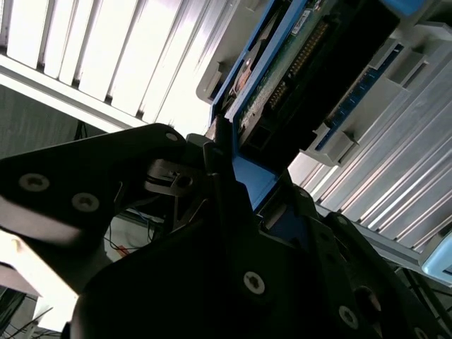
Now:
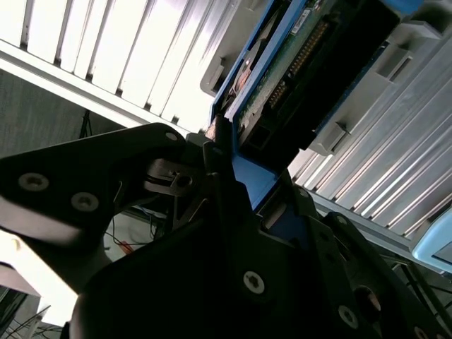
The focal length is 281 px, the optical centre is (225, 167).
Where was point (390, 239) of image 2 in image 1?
[399, 253]
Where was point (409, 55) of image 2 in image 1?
[425, 59]
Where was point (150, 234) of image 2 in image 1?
[148, 238]
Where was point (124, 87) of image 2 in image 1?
[114, 94]
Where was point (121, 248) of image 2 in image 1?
[119, 253]
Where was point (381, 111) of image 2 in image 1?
[392, 120]
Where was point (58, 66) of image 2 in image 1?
[42, 72]
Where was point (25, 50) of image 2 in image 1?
[5, 54]
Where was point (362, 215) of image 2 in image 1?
[369, 227]
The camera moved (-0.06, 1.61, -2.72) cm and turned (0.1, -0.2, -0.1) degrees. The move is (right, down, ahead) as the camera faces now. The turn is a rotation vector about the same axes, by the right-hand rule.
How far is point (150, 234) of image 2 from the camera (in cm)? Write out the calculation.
Same point in image 1: (148, 238)
Lens distortion: small
Without the rotation = (148, 238) rotated by (-0.1, 0.2, 0.1) degrees = (149, 238)
Parallax in y = 238 − 234 = 4 px, too small to triangulate
Estimated depth ≈ 139.8 cm
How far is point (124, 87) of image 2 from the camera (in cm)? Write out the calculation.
Same point in image 1: (114, 94)
Lens distortion: small
Without the rotation = (114, 94) rotated by (-0.1, 0.2, 0.1) degrees = (115, 94)
Parallax in x = 115 − 124 = -9 px, too small to triangulate
Estimated depth ≈ 35.7 cm
